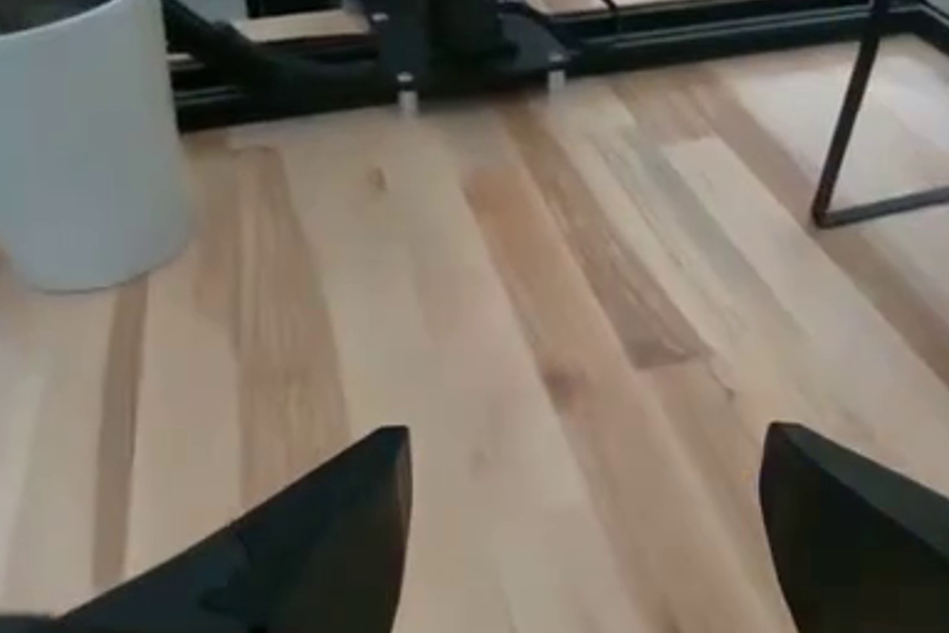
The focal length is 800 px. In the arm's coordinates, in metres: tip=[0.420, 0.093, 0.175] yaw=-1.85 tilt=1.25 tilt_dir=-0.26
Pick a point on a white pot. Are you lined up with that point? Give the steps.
White pot: pixel (28, 110)
Spot straight below the gripper: below the picture
Error right in the picture ≈ -0.222 m
Error up in the picture ≈ 0.248 m
Picture right, in the arm's axes = (cos(yaw), sin(yaw)) = (cos(-1.85), sin(-1.85)) = (-0.276, -0.961)
Picture up, in the arm's axes = (-sin(yaw), cos(yaw)) = (0.961, -0.276)
Move = error right · picture right + error up · picture up = -0.222 · (-0.276, -0.961) + 0.248 · (0.961, -0.276) = (0.300, 0.145) m
Goal = tip + move = (0.420, 0.093) + (0.300, 0.145) = (0.720, 0.238) m
Length of the move = √(0.300² + 0.145²) = 0.333 m
Lined up (within 0.02 m)? 0.333 ≥ 0.02, so no
